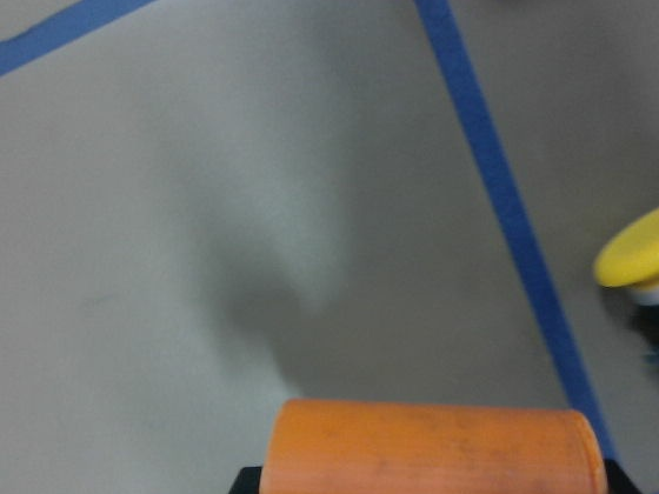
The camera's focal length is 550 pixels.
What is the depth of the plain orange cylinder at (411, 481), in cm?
13.0
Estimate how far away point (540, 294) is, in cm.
19.3
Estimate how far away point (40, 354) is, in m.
0.197
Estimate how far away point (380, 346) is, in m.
0.196
